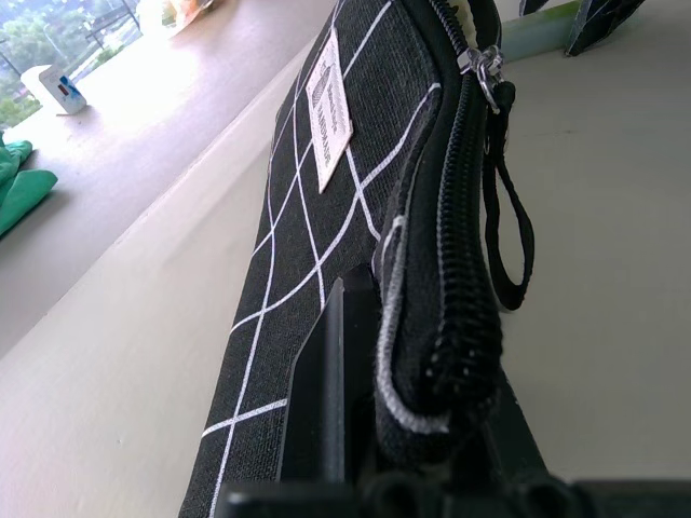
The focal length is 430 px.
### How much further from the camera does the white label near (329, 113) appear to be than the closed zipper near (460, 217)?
2.7 inches

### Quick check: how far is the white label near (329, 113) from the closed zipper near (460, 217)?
3.2 inches

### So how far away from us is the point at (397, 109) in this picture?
3.8 inches

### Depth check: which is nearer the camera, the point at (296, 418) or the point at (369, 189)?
the point at (296, 418)

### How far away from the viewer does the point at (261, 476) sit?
3.6 inches

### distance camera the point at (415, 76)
3.5 inches

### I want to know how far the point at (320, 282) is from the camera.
4.6 inches

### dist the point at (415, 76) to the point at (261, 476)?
3.6 inches

